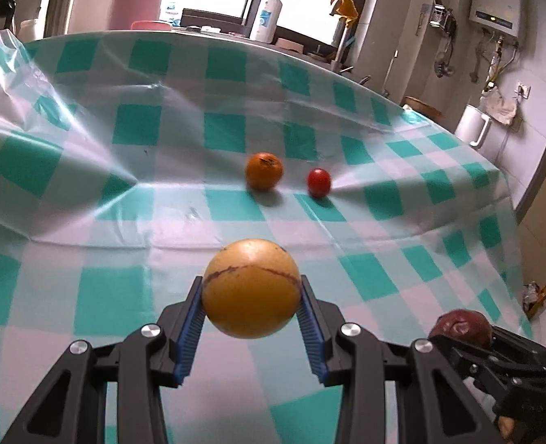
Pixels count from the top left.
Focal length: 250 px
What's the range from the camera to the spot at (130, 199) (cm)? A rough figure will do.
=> 22
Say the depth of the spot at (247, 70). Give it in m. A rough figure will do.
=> 0.32
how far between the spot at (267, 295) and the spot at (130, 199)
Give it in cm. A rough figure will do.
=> 20
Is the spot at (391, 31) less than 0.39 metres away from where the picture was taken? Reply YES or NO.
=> NO
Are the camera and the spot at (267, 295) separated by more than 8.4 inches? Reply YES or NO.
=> NO
